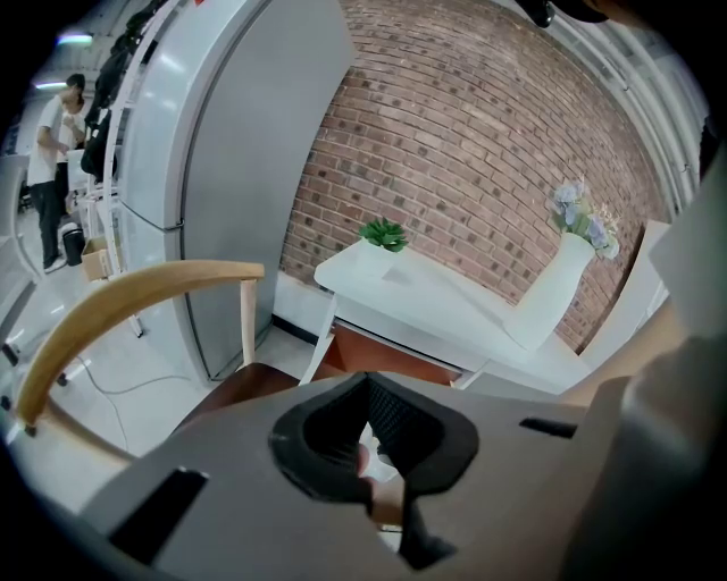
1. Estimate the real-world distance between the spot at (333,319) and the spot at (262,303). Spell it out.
seventy-one centimetres
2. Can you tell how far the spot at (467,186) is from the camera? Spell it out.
sixty centimetres
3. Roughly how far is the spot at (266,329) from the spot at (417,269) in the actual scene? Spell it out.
ninety-seven centimetres
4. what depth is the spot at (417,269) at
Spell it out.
forty-three centimetres
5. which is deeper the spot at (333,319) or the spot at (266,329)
the spot at (266,329)
